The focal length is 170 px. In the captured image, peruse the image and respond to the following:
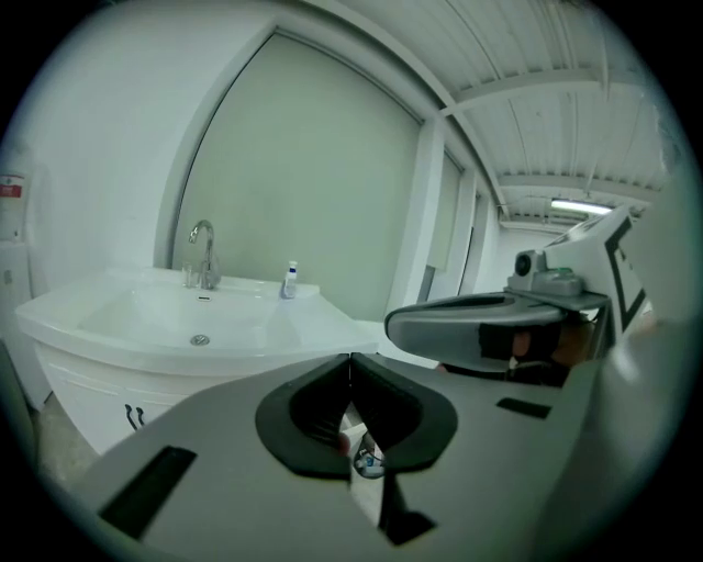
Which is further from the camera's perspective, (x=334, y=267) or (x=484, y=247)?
(x=484, y=247)

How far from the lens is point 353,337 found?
17.18 inches

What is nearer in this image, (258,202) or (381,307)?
(258,202)

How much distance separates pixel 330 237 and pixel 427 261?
1128 mm

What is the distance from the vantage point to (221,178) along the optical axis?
0.590 metres

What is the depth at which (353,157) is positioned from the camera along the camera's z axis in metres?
0.927

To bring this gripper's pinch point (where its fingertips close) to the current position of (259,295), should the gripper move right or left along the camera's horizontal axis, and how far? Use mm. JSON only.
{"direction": "left", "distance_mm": 372}

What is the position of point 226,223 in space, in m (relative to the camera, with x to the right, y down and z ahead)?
(-0.576, -0.256, 0.657)

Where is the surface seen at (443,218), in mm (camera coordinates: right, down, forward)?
(1038, -647, 1628)

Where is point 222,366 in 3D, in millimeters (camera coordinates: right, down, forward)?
(-221, 155, 227)

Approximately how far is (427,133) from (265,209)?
1.559 meters

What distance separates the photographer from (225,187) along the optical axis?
2.012 feet

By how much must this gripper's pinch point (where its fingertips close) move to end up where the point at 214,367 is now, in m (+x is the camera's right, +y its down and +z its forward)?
(-0.240, 0.102, 0.108)

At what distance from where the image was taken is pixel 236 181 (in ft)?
2.078

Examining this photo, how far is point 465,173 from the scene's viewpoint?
169.0 centimetres

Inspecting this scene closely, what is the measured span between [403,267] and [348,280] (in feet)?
1.622

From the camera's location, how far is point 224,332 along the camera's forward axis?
485 millimetres

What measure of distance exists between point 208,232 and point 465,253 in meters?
2.227

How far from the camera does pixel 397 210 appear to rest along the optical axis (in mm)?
1221

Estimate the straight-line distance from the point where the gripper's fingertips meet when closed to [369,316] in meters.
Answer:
1.223

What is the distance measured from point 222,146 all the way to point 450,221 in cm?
217.1

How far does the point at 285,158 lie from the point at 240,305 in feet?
2.472

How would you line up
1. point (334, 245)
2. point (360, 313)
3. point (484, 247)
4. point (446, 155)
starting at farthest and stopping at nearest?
point (484, 247) > point (446, 155) > point (360, 313) > point (334, 245)

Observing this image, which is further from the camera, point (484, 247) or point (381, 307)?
point (484, 247)

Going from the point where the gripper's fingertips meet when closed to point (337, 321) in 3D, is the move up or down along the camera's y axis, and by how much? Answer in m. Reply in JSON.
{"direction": "down", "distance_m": 0.092}

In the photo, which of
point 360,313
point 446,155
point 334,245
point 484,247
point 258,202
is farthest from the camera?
point 484,247

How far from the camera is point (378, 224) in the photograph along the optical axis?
115.0 centimetres
